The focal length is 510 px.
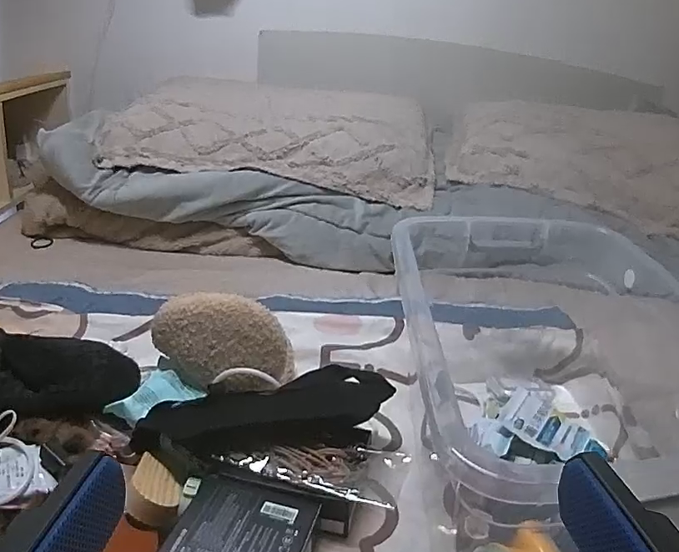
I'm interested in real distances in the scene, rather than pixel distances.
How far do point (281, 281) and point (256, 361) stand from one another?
35.6 centimetres

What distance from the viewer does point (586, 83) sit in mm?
1240

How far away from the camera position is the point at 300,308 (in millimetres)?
742

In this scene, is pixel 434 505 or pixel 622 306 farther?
pixel 622 306

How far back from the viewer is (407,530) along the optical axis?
0.40 meters

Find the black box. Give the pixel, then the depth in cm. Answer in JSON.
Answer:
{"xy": [244, 539], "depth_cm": 33.8}

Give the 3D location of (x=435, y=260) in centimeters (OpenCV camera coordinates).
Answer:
(10.5, -1.7, 56.2)

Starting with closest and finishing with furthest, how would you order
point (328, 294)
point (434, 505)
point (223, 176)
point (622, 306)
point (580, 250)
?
1. point (434, 505)
2. point (622, 306)
3. point (580, 250)
4. point (328, 294)
5. point (223, 176)

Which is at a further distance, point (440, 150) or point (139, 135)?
point (440, 150)

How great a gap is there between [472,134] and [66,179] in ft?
2.70

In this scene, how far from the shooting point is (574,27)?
1.19 metres

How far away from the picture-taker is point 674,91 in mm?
1239

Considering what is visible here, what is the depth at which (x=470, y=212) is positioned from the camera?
915 millimetres

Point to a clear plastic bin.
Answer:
[582,335]

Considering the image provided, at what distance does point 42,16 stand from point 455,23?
115.7cm

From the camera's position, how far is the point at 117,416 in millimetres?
453

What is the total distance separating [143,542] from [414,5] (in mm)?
1287

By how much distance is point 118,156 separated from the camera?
3.051 feet

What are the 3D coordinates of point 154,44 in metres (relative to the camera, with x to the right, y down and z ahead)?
(-0.497, -0.630, 1.232)
